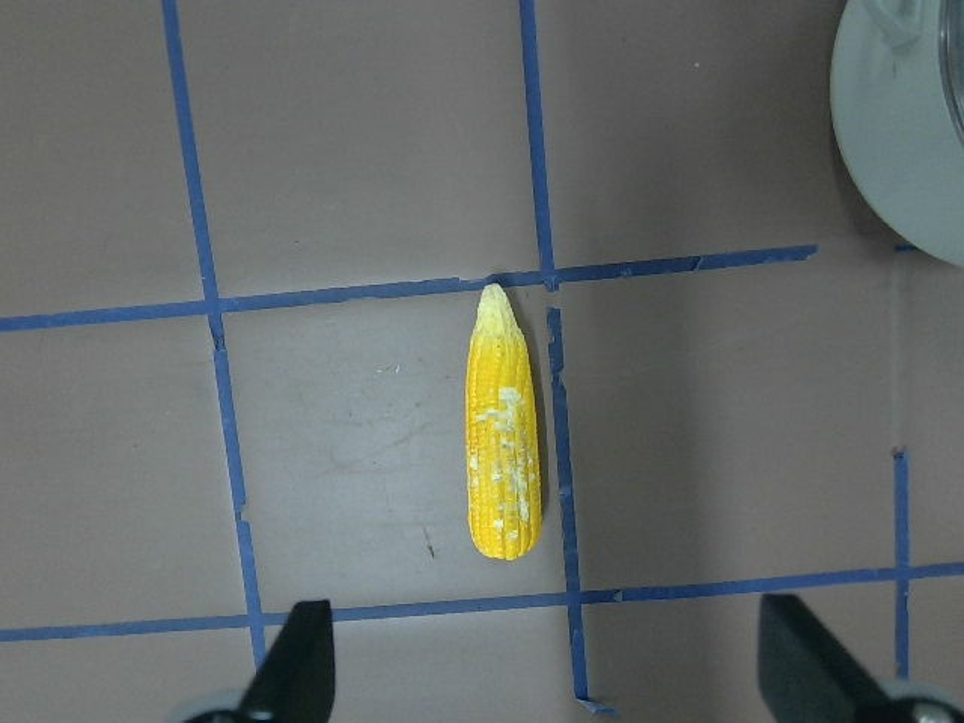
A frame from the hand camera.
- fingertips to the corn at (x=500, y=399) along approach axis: 284 millimetres
